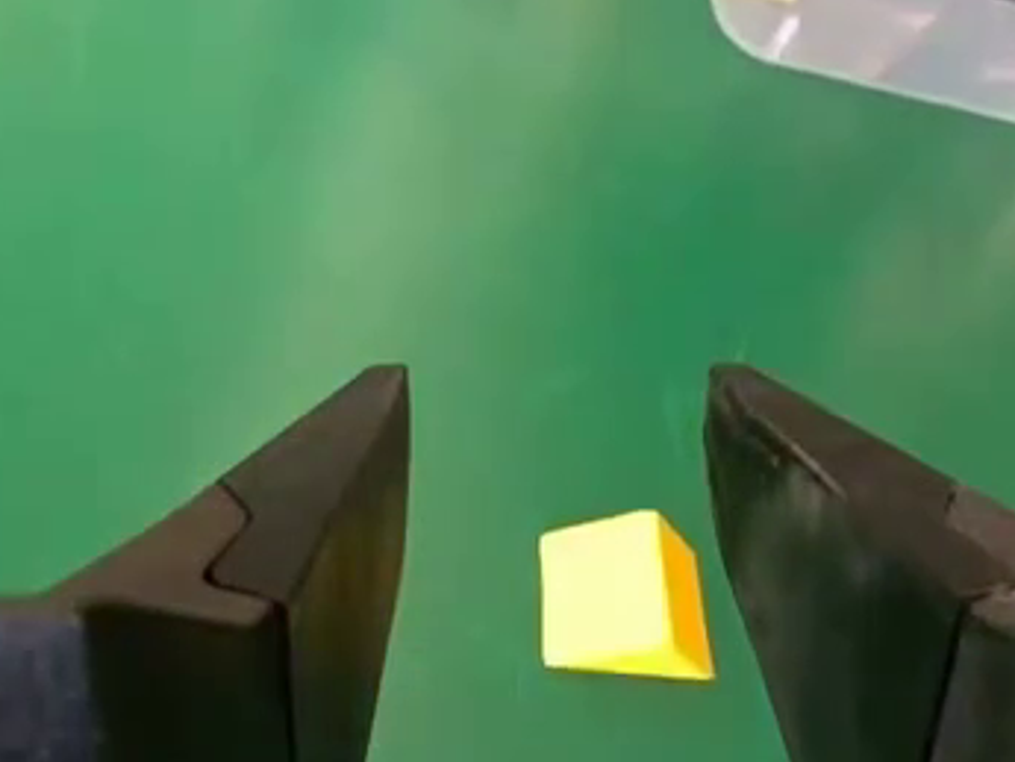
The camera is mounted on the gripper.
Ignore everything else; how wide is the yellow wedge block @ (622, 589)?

About 3.6 cm

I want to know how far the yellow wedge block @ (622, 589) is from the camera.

About 20.9 cm

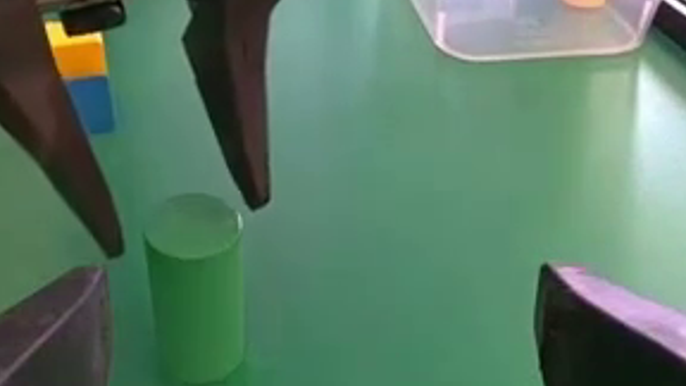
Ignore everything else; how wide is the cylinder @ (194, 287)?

About 2.9 cm

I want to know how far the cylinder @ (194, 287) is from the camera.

About 23.4 cm

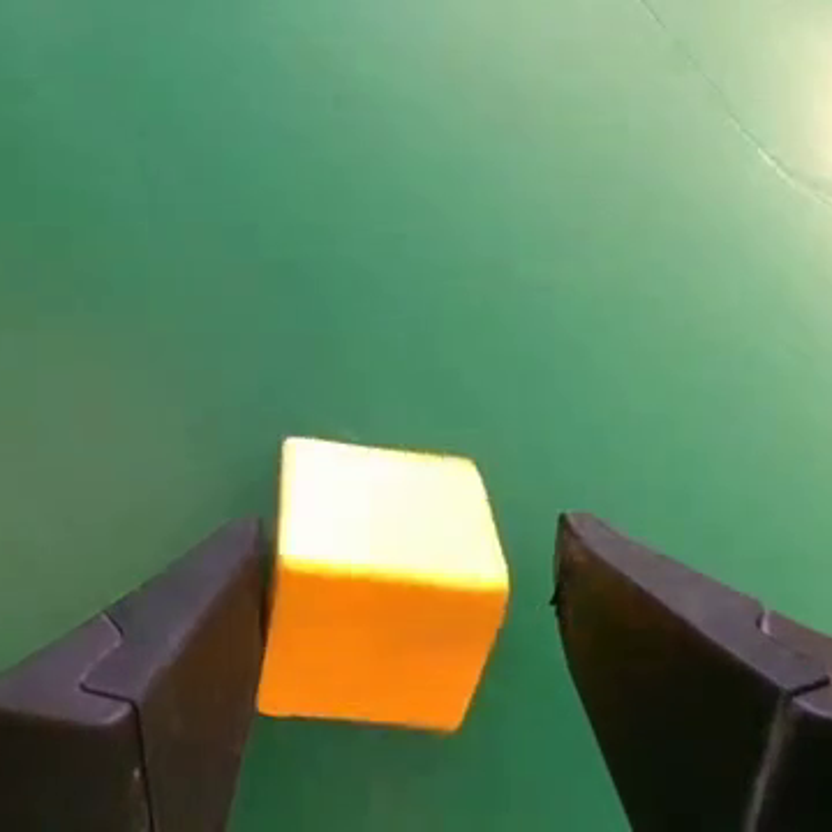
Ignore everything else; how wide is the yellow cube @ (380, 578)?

About 2.9 cm

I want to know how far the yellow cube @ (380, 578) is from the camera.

About 9.0 cm

